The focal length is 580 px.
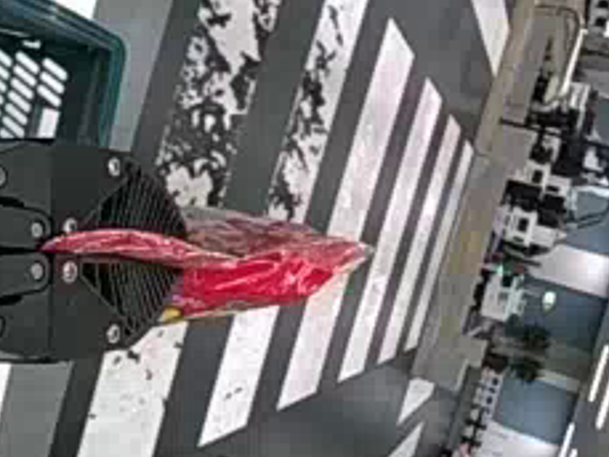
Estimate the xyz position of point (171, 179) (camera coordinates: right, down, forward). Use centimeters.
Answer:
(-41.9, -15.6, 190.9)

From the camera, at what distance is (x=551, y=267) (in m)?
14.334

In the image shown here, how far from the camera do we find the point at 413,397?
22.991 ft

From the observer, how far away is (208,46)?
6.216 feet

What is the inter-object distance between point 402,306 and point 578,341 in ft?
35.289

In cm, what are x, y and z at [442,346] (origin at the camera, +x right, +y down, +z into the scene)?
(165.6, 141.5, 671.6)

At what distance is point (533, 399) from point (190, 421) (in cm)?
1376.8

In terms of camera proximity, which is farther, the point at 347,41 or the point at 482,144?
the point at 482,144

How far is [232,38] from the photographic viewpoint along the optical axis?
199.1 centimetres

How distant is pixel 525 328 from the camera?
46.866ft

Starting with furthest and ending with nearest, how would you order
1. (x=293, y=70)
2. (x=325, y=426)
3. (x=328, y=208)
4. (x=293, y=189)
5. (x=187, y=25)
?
(x=325, y=426) → (x=328, y=208) → (x=293, y=189) → (x=293, y=70) → (x=187, y=25)

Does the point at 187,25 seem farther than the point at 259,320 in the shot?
No

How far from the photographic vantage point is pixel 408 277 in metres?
5.063

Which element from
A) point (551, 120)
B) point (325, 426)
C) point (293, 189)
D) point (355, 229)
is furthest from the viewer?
point (551, 120)

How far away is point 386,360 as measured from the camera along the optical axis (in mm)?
5237

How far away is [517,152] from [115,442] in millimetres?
5521

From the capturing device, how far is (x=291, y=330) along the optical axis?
307.9 centimetres

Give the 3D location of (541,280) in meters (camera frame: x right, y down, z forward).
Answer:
(6.144, 1.342, 14.378)

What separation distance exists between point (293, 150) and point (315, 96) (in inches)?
10.37

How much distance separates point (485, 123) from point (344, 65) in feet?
12.518

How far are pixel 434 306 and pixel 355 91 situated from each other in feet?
13.204

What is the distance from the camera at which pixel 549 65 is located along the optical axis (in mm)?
9216

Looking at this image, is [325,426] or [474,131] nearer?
[325,426]
